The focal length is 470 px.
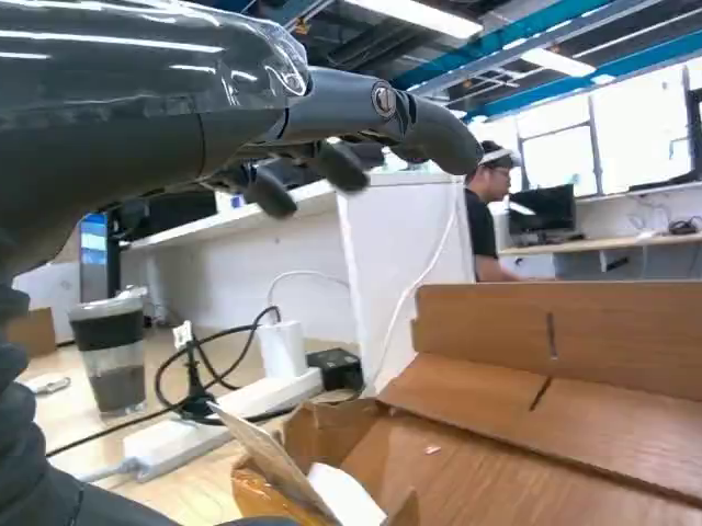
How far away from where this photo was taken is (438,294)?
0.979 ft

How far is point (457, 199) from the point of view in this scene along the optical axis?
0.60m

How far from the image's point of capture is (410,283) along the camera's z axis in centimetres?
55.6

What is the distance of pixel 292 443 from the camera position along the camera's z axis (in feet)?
0.80
